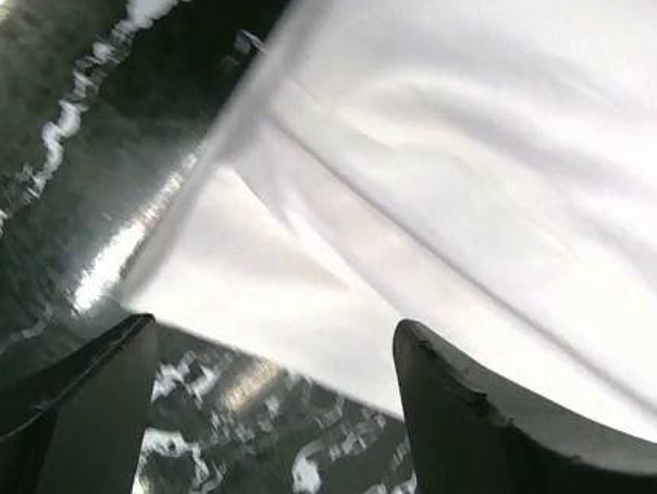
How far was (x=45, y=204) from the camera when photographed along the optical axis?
0.214m

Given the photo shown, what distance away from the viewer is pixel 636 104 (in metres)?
0.253

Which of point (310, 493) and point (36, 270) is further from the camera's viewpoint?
point (310, 493)

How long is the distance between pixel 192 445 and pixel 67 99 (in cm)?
17.0

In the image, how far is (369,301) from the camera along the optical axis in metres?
0.263

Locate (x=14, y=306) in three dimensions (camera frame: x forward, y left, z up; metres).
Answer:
(0.228, 0.124, -0.023)

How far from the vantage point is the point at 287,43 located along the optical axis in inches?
8.20

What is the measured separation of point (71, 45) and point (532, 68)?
0.166 m

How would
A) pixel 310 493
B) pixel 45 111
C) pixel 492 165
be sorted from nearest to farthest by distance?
pixel 45 111 < pixel 492 165 < pixel 310 493

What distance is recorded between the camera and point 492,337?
0.958ft

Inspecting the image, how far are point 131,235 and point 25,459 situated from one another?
0.163 metres

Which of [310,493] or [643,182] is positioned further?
[310,493]

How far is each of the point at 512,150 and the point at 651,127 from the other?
6.3 cm

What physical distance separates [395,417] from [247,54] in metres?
0.195

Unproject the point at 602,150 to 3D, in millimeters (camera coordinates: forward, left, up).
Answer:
(259, -114, 40)

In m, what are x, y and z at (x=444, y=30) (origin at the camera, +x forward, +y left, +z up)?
(0.216, -0.041, 0.076)

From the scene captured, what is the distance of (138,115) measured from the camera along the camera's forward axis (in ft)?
0.686

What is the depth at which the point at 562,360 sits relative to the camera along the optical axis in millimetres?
314

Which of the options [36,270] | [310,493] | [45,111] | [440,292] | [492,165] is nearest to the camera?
[45,111]

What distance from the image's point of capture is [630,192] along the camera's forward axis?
274mm

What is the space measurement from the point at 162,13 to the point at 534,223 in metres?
0.175

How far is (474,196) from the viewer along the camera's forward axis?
25.5 cm

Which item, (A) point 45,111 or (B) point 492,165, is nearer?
(A) point 45,111
